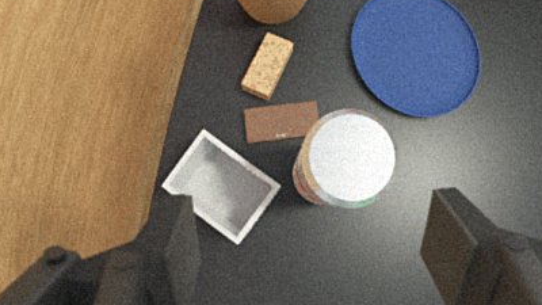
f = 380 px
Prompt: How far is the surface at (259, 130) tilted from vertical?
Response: 90°

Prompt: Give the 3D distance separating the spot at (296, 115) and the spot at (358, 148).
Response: 13.7 cm

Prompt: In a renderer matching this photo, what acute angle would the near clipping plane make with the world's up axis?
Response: 83°

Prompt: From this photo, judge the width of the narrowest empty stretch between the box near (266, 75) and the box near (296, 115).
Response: 0.6 cm

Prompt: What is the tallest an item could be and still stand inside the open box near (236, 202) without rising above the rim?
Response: 4.9 cm

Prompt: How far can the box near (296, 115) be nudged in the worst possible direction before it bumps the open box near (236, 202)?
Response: 1.4 cm

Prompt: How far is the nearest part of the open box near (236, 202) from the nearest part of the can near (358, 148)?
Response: 1.2 cm

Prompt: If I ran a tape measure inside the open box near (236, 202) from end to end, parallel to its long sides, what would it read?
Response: 6.4 cm

